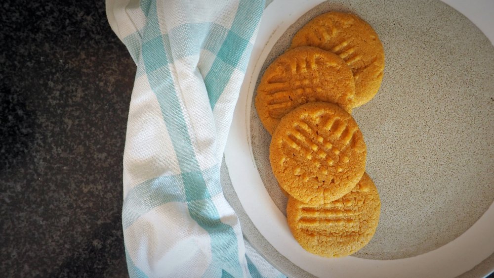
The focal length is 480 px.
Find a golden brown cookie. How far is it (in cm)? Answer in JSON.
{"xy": [317, 153], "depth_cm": 30.3}
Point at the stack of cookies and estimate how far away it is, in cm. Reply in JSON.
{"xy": [324, 132], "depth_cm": 30.2}
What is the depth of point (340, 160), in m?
0.302
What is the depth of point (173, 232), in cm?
29.7
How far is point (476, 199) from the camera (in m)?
0.331
